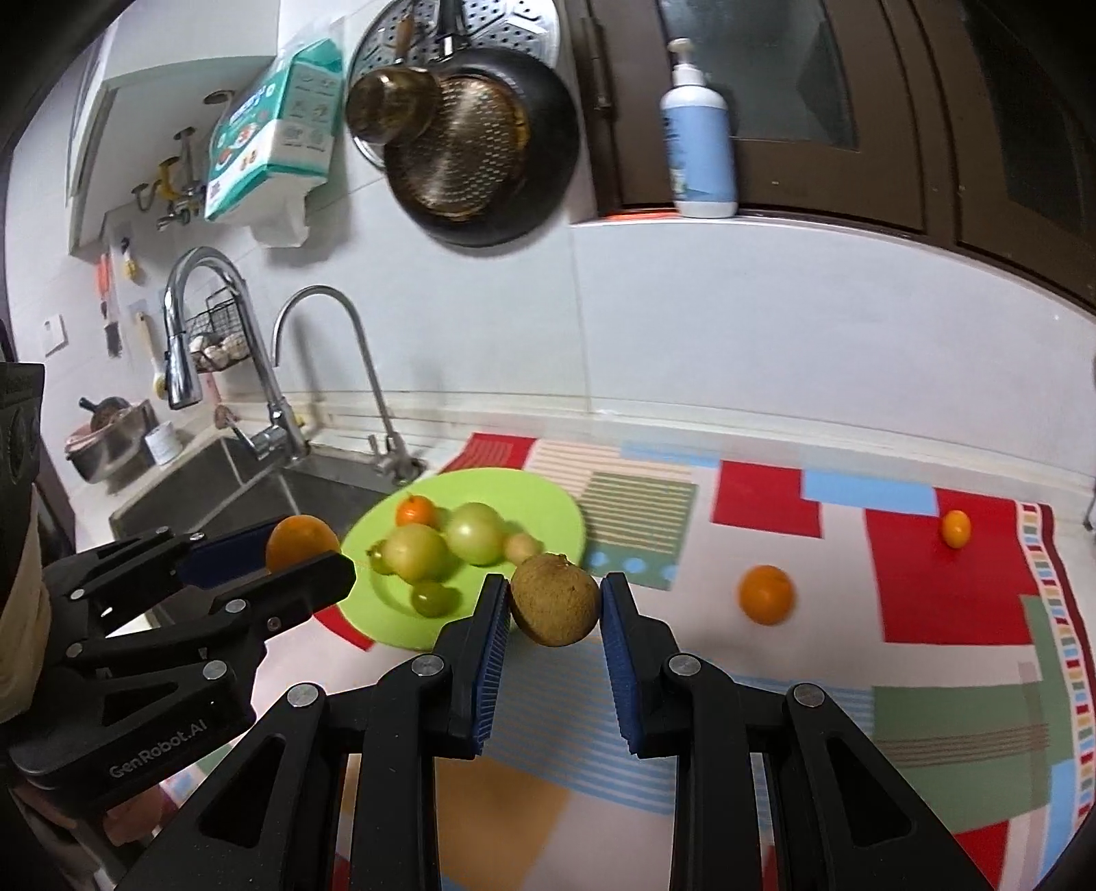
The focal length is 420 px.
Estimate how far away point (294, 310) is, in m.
0.573
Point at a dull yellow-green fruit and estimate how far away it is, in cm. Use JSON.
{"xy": [553, 598], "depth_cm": 10.7}
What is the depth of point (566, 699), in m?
0.231
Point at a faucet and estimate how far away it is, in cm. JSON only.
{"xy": [394, 462], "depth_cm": 48.1}
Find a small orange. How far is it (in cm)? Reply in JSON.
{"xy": [302, 536], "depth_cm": 13.7}
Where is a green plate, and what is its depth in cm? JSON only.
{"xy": [534, 506], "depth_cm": 37.9}
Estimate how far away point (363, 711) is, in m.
0.068
